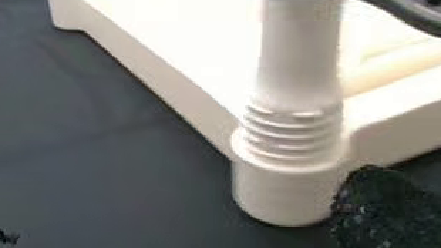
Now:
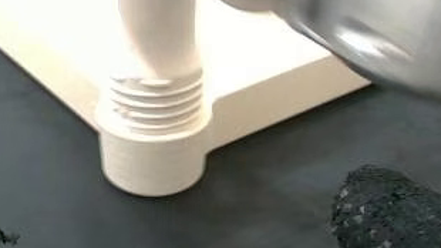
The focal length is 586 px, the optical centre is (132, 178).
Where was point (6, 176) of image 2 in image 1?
[143, 201]
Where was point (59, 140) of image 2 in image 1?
[192, 167]
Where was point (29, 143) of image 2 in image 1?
[163, 169]
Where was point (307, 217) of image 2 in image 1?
out of view
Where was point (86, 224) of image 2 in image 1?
out of view
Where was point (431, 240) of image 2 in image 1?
on the gripper
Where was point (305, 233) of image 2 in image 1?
out of view
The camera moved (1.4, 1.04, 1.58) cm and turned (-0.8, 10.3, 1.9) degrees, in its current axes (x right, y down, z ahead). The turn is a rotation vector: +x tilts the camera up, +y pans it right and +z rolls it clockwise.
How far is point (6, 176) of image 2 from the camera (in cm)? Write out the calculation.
In image 1: (143, 201)
Lens distortion: small
Corrected for the turn = (143, 201) rotated by (0.8, -10.3, -1.9) degrees = (38, 194)
Shift in x = 38 - 6 = 32 px
Pixels from centre = 38 - 132 = -94 px
Depth = (focal length * move right - pixels from centre * move ahead) / shift = (586 * 1.4 - (-94) * 1.58) / 32 = (820.4 - (-148.52)) / 32 = 968.92 / 32 = 30.3 cm
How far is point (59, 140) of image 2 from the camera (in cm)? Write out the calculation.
In image 1: (192, 167)
Lens distortion: small
Corrected for the turn = (192, 167) rotated by (0.8, -10.3, -1.9) degrees = (86, 159)
Shift in x = 86 - 59 = 27 px
Pixels from centre = 86 - 132 = -46 px
Depth = (focal length * move right - pixels from centre * move ahead) / shift = (586 * 1.4 - (-46) * 1.58) / 27 = (820.4 - (-72.68)) / 27 = 893.08 / 27 = 33.1 cm
